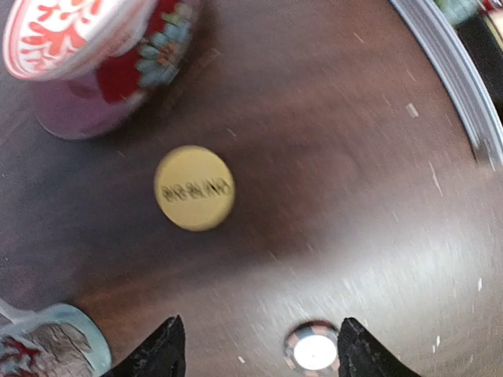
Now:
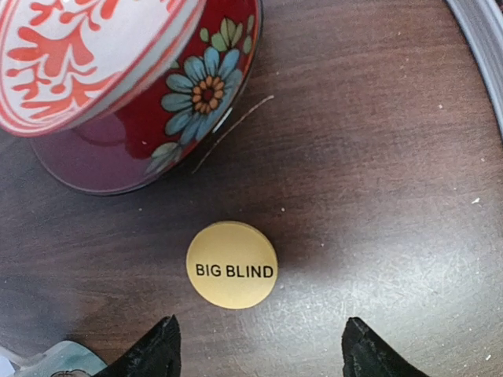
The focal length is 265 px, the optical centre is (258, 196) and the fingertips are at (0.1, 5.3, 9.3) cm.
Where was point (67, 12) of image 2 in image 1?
[64, 12]
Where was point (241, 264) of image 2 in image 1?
[203, 185]
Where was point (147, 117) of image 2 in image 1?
[123, 75]
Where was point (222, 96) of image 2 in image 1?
[178, 53]
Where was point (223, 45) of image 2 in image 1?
[179, 21]
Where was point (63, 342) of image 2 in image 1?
[55, 304]
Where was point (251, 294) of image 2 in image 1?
[214, 212]
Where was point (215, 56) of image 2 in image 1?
[174, 29]
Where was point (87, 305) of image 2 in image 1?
[77, 259]
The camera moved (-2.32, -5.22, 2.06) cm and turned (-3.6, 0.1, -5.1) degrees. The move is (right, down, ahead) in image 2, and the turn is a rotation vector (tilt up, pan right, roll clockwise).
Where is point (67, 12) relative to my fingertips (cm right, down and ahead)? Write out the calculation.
In image 1: (64, 12)
Lens distortion: too large to triangulate
Estimated depth ≈ 9.1 cm
Right of the camera ≈ -10.1 cm
Down from the camera ≈ -9.7 cm
Offset = (right, down, depth) - fingertips = (-10.1, -9.7, 9.1) - (0.1, 5.3, 9.3) = (-10.2, -15.0, -0.2) cm
Would the fingertips close on that exact spot? no
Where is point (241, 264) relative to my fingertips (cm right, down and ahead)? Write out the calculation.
In image 1: (203, 185)
Lens distortion: small
Corrected for the turn = (203, 185) rotated by (3.6, -0.1, 5.1) degrees = (204, 163)
Parallax in y = 163 - 264 = -101 px
Pixels from centre = 163 - 196 = -33 px
Depth = (focal length · move down - pixels from centre · move ahead) / parallax = (265 · (-5.22) - (-33) · 2.06) / (-101) = (-1383.3 - (-67.98)) / (-101) = -1315.32 / (-101) = 13.0 cm
Right of the camera = (x - centre x) · depth / focal length = (241 - 258) · 13.0 / 265 = -0.8 cm
Down from the camera = (y - centre y) · depth / focal length = (264 - 196) · 13.0 / 265 = 3.3 cm
Offset = (right, down, depth) - fingertips = (-0.8, 3.3, 13.0) - (0.1, 5.3, 9.3) = (-0.9, -2.0, 3.7) cm
Would the fingertips close on that exact spot? no
